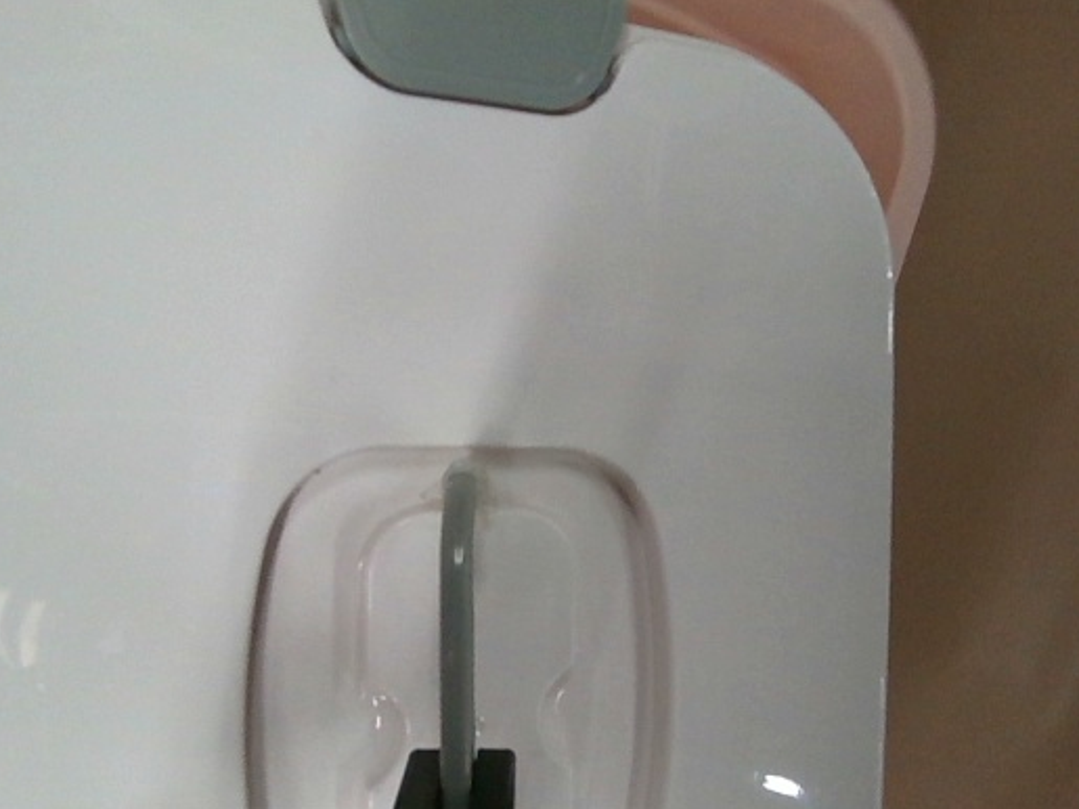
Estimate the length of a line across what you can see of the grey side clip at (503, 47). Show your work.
Real size: about 6.8 cm
Opposite edges: (340, 47), (619, 47)
Size in pixels = 619 - 340 = 279 px
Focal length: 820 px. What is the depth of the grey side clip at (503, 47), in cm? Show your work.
Depth = focal length * real size / size in pixels = 820 * 6.8 / 279 = 20.0 cm
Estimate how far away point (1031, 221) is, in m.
0.434
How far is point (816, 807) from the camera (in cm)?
21.8
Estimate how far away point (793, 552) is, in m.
0.219
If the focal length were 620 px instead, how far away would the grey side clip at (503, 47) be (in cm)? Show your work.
Depth = focal length * real size / size in pixels = 620 * 6.8 / 279 = 15.1 cm
